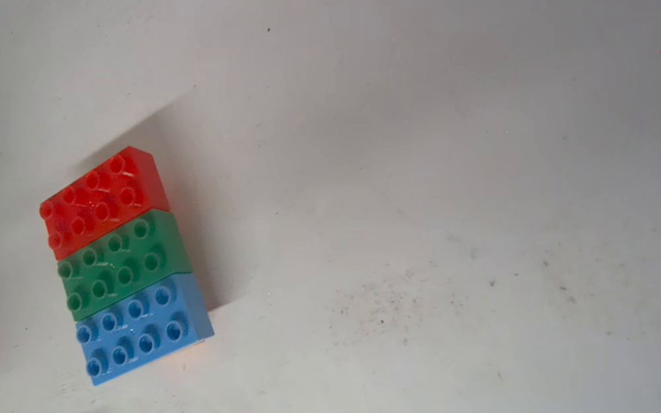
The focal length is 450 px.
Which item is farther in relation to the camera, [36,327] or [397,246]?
[36,327]

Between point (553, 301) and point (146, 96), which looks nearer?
point (553, 301)

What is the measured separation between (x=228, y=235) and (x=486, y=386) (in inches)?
5.53

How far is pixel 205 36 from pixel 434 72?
125 millimetres

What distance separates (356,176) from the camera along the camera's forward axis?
0.758ft

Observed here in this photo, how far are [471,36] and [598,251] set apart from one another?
10.5 cm

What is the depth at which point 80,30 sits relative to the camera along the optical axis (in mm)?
270

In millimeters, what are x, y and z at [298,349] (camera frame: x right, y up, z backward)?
(-17, -69, -224)

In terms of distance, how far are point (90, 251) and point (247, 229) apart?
0.082m

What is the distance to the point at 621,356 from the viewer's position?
205 millimetres

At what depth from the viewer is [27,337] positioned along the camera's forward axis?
25.0 centimetres

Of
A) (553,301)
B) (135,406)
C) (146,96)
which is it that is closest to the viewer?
(553,301)

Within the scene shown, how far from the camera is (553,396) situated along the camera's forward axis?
206mm

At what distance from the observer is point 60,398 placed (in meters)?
0.241

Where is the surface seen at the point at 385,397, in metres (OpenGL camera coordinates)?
(0.025, -0.086, -0.215)

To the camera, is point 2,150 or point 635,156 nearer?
point 635,156

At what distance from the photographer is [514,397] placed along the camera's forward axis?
0.208 metres

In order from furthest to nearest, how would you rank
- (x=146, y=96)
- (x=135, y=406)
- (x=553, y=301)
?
(x=146, y=96), (x=135, y=406), (x=553, y=301)

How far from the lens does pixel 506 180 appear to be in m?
0.221

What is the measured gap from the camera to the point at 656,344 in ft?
0.671

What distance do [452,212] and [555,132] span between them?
2.03 inches

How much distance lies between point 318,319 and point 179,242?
0.259 feet

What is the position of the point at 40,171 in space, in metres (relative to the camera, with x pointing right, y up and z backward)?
(-0.189, 0.022, -0.263)
